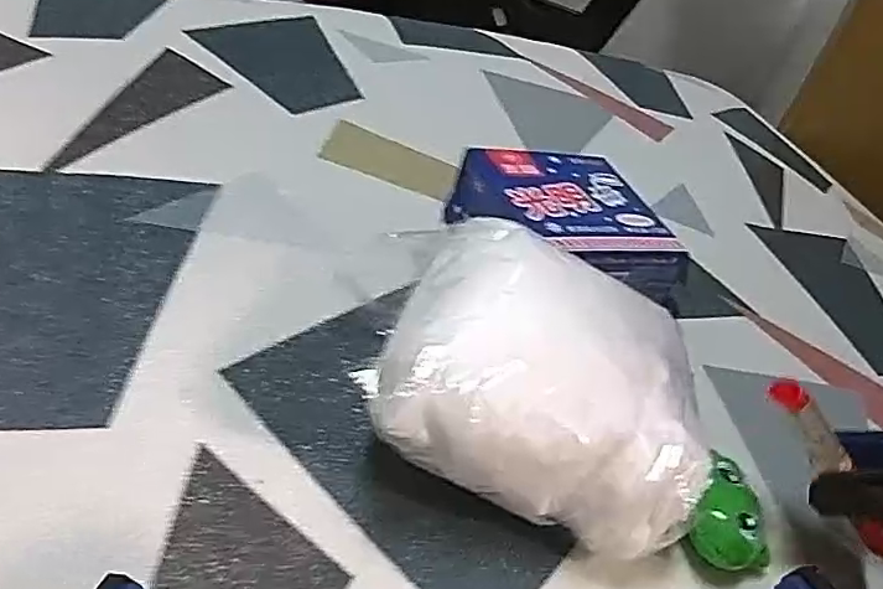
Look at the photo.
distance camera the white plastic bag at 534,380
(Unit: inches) That's 8.2 in.
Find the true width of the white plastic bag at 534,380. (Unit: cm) It measures about 10.5 cm.
